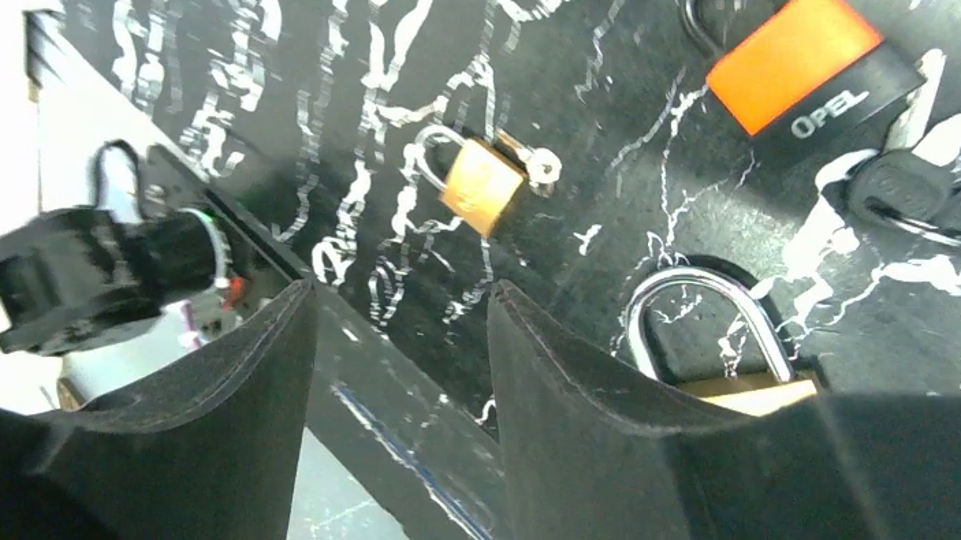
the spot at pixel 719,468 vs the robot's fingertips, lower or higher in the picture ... lower
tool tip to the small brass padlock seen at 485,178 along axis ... 107 mm
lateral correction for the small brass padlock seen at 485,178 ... right
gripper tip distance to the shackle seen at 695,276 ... 144 mm
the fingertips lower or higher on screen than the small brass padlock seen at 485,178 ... lower
